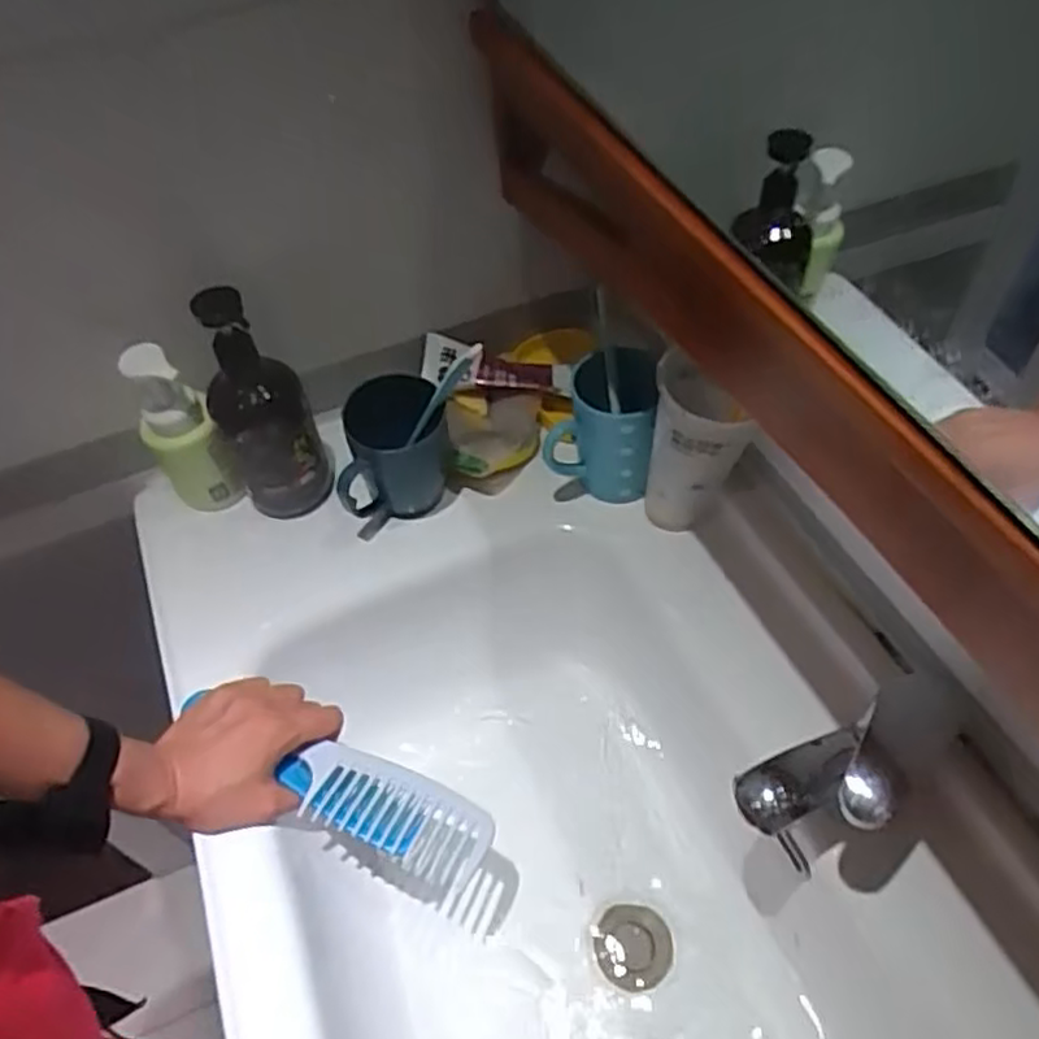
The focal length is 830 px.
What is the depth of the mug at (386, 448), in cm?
69.8
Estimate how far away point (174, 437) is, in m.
0.65
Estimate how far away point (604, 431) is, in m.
0.65
